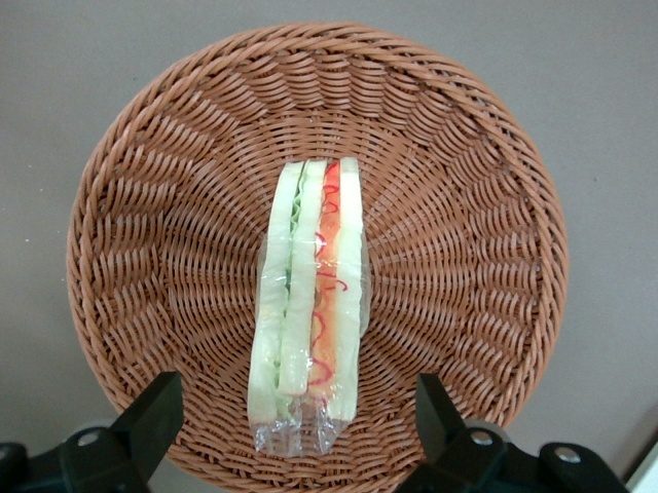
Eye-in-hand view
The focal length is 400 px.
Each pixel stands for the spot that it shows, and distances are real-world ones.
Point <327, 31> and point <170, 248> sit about 17.0 cm from each other.
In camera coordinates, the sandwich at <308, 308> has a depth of 18.4 cm.
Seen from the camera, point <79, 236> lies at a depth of 23.2 cm.
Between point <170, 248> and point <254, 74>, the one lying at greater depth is point <170, 248>.
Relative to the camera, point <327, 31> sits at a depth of 20.9 cm.
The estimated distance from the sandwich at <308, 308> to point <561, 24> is 24.9 cm.
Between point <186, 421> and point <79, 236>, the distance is 13.8 cm.
